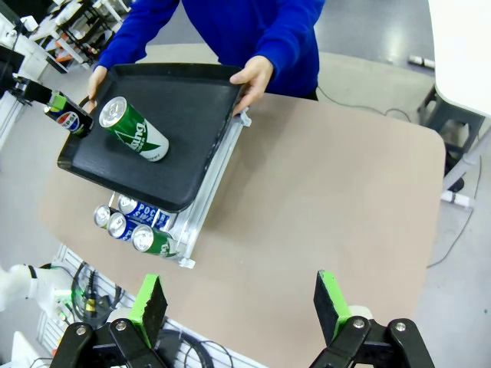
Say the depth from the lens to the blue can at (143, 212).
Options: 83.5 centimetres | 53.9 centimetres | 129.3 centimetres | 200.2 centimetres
53.9 centimetres
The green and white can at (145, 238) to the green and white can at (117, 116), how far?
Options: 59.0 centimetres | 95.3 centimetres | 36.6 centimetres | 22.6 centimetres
22.6 centimetres
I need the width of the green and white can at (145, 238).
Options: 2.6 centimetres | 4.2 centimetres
4.2 centimetres
